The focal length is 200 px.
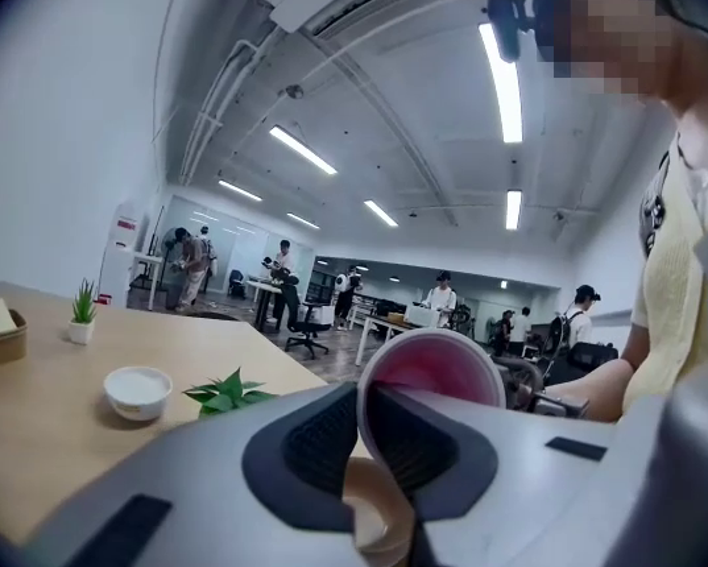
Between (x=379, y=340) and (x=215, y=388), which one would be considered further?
(x=379, y=340)

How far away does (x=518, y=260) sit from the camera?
3886 millimetres

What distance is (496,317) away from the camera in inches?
187.23

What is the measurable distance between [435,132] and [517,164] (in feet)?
4.449

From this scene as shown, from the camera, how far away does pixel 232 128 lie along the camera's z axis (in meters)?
3.172

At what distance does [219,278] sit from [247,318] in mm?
2177

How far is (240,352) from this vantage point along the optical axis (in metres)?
0.518

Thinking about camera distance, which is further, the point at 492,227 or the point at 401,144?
the point at 492,227

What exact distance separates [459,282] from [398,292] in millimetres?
1773

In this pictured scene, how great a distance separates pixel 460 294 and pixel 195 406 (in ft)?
19.604

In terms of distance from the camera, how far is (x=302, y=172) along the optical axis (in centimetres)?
459.7

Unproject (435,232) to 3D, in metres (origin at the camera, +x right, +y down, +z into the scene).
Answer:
(2.183, -1.371, 5.003)

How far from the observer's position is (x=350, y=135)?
3046mm

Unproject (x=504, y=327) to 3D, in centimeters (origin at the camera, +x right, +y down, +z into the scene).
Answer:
(403.6, 118.6, 449.4)

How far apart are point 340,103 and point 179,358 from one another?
3.519 metres

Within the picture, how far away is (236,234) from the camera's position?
505.5cm

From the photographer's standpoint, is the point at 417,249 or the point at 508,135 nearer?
the point at 508,135

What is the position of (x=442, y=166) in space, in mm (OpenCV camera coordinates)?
(1534, -2059, 3021)

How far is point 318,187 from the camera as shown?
5.233 meters

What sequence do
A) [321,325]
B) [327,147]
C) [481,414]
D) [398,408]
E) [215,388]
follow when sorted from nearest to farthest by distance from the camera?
1. [481,414]
2. [398,408]
3. [215,388]
4. [321,325]
5. [327,147]

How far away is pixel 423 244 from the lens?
16.868ft

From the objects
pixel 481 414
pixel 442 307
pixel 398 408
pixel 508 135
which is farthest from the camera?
pixel 442 307

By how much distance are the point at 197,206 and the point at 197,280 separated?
2745 mm
